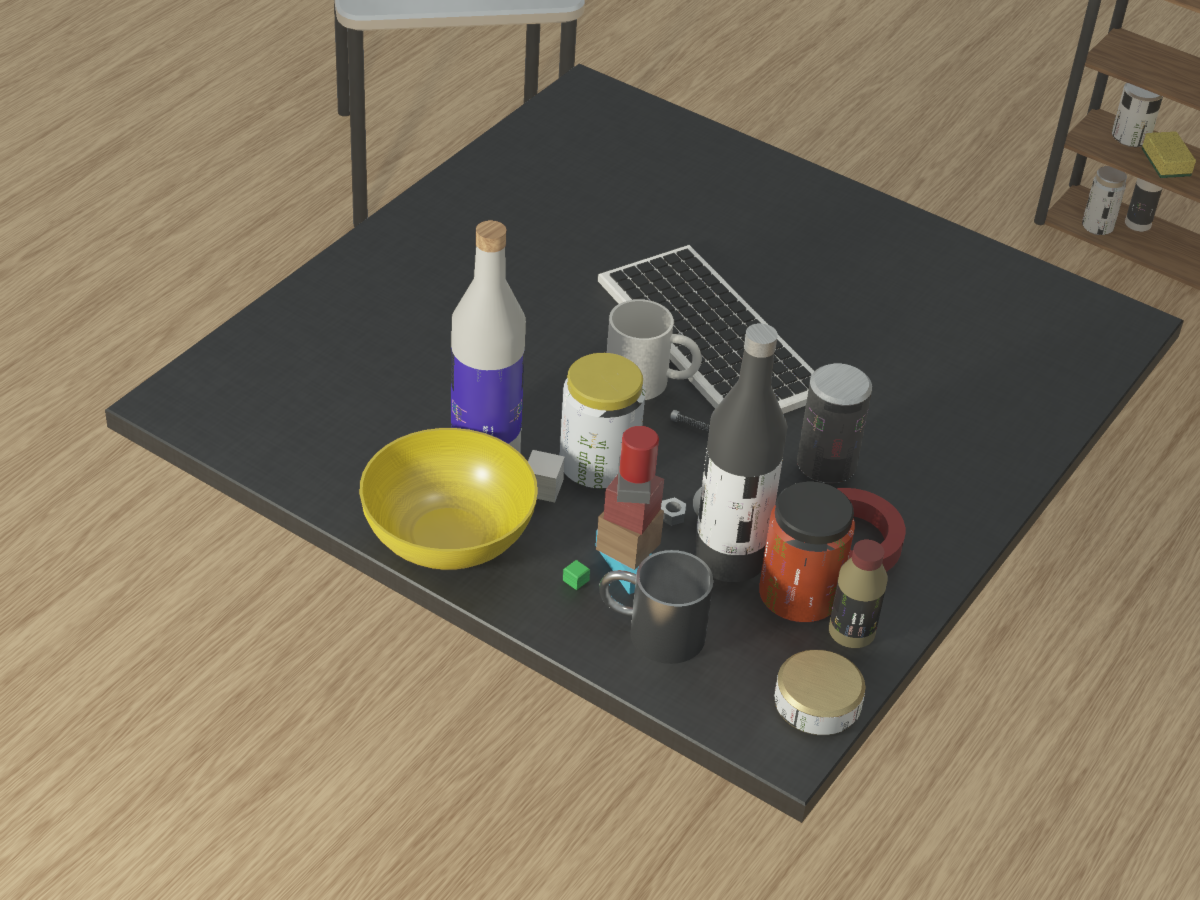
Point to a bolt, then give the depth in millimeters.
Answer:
(687, 420), 2273 millimeters

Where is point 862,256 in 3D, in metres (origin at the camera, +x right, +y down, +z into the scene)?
(0.324, -0.239, 2.527)

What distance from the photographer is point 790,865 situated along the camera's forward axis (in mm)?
2847

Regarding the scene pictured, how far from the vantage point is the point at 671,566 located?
203.0 centimetres

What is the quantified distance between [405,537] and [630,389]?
27.9cm

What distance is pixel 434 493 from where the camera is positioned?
2.162 metres

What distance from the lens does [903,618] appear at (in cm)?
208.3

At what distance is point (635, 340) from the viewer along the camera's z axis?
2.246m

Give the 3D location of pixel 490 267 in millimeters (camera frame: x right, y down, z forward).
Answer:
(-109, -182, 2038)

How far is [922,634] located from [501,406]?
49.3cm

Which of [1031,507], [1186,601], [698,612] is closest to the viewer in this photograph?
[698,612]

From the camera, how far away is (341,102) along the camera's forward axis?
410.9 cm

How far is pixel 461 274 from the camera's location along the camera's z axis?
8.054ft

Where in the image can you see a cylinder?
(639,454)

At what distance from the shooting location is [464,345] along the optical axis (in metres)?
2.088

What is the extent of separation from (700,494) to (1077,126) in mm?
2055

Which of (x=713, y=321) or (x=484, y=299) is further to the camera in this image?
(x=713, y=321)

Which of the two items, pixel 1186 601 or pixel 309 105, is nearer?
pixel 1186 601

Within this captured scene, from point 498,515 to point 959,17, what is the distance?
2.775 meters
